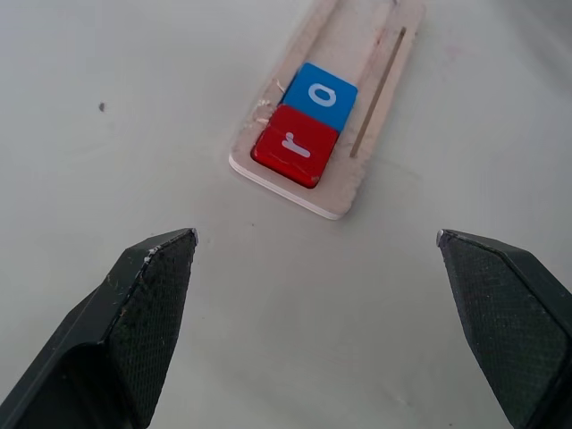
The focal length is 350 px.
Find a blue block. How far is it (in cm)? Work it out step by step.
Location: (318, 94)
Edges: (293, 81), (350, 111)
Span in the image = √((350 - 293)² + (111 - 81)²) = 64 px
True span ≈ 3.3 cm
Distance = focal length · true span / span in the image = 350 · 3.3 / 64 = 18.0 cm
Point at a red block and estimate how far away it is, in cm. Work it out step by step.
Location: (295, 147)
Edges: (265, 129), (327, 161)
Span in the image = √((327 - 265)² + (161 - 129)²) = 70 px
True span ≈ 3.2 cm
Distance = focal length · true span / span in the image = 350 · 3.2 / 70 = 16.0 cm
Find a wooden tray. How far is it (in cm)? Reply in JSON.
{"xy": [358, 39], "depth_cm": 20.8}
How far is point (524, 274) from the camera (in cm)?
6.9
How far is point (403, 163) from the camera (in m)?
0.182
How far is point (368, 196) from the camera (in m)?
0.171
